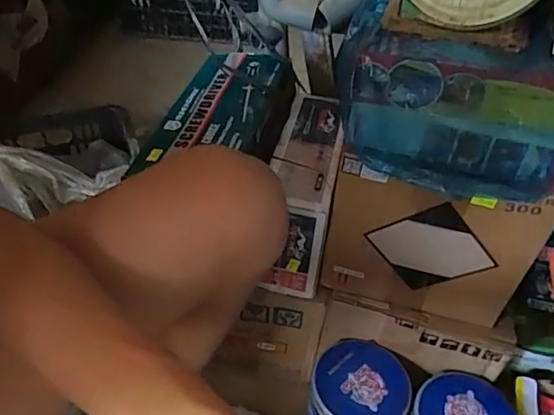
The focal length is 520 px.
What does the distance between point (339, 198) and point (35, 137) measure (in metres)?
0.70

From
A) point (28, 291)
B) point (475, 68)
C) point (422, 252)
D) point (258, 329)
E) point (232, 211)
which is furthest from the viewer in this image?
point (258, 329)

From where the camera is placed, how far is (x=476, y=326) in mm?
603

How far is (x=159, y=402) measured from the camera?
265 mm

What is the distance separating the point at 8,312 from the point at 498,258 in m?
0.45

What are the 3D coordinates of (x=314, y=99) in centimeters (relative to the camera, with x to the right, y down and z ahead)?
(5.0, -14.4, 68.8)

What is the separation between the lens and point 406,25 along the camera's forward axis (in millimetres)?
476

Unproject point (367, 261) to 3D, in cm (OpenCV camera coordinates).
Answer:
(10.2, 6.1, 58.7)

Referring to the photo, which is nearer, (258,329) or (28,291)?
(28,291)

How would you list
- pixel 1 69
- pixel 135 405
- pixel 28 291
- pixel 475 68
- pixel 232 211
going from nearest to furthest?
pixel 135 405 < pixel 28 291 < pixel 232 211 < pixel 475 68 < pixel 1 69

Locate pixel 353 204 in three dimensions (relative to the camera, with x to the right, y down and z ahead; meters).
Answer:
(0.079, -0.004, 0.539)

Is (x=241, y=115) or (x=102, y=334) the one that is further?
(x=241, y=115)

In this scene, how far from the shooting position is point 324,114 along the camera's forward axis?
2.149 ft

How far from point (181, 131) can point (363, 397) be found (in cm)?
37.1

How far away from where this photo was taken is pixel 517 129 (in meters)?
0.45

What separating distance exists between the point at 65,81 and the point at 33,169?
2.012 feet

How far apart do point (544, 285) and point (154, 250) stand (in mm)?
521

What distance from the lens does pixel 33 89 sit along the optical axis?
1208 millimetres

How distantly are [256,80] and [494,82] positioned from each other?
0.31 metres

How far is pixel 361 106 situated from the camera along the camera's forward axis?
1.573ft

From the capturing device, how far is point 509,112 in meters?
0.44

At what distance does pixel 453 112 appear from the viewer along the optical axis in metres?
0.46

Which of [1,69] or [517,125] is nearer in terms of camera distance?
[517,125]
